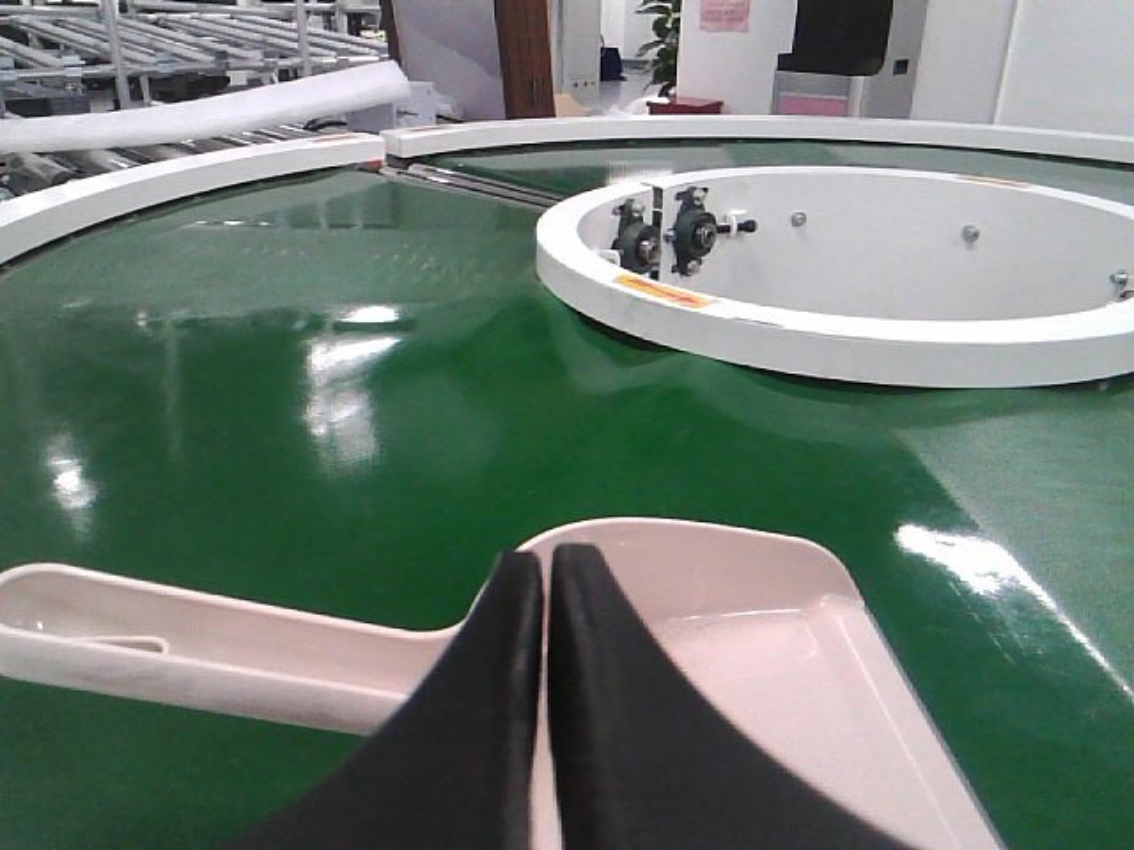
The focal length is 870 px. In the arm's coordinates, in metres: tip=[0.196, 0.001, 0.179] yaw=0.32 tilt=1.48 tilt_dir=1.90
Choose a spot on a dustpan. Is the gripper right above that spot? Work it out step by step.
Dustpan: pixel (762, 620)
Spot straight below the gripper: (546, 788)
Offset right in the image ≈ 0.091 m
Offset up in the image ≈ 0.182 m
Image right, in the arm's axes = (cos(yaw), sin(yaw)) = (cos(0.32), sin(0.32)) = (0.949, 0.315)
Image up, in the arm's axes = (-sin(yaw), cos(yaw)) = (-0.315, 0.949)
Move = offset right × image right + offset up × image up = 0.091 × (0.949, 0.315) + 0.182 × (-0.315, 0.949) = (0.029, 0.201) m
New position = tip + move = (0.196, 0.001) + (0.029, 0.201) = (0.225, 0.202) m
Distance to move = √(0.029² + 0.201²) = 0.203 m
Lined up (within 0.02 m)? 0.203 ≥ 0.02, so no
